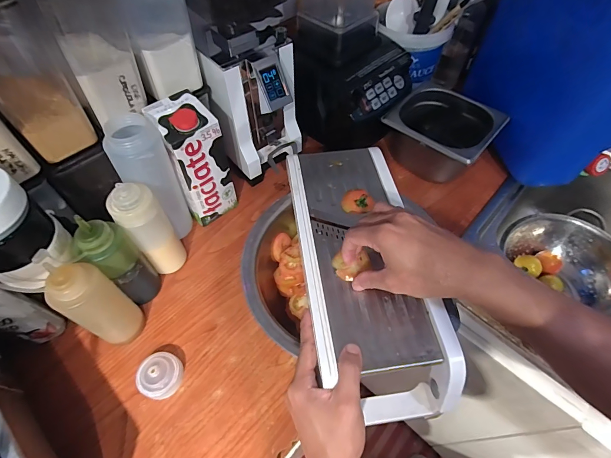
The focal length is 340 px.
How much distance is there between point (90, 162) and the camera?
18.33 inches

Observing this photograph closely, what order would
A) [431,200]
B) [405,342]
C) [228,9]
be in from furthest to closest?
1. [431,200]
2. [228,9]
3. [405,342]

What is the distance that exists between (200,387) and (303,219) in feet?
0.859

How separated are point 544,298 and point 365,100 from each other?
0.426m

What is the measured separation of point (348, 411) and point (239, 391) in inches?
7.87

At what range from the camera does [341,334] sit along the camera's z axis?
0.353 meters

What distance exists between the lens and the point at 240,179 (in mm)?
653

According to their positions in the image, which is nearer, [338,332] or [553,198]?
[338,332]

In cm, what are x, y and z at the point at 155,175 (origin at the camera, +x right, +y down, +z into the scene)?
(-20.4, -7.2, 46.5)

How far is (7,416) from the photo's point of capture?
0.348 meters

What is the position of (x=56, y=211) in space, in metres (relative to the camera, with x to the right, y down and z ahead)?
(-0.333, -0.024, 0.458)

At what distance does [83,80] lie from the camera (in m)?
0.404

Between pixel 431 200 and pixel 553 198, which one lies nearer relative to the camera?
pixel 431 200

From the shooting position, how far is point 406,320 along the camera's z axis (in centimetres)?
36.6

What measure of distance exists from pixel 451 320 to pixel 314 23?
0.502 m

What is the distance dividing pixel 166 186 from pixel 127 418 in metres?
0.309

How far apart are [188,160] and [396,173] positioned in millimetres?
385

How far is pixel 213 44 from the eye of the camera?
51.6 centimetres

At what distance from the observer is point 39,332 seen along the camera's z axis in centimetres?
45.6

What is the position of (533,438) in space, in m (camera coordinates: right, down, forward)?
(0.421, 0.389, 0.635)

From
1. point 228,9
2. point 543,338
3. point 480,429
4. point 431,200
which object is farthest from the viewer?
point 480,429

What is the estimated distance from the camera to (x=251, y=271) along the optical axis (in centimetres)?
44.2

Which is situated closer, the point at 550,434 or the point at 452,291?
the point at 452,291
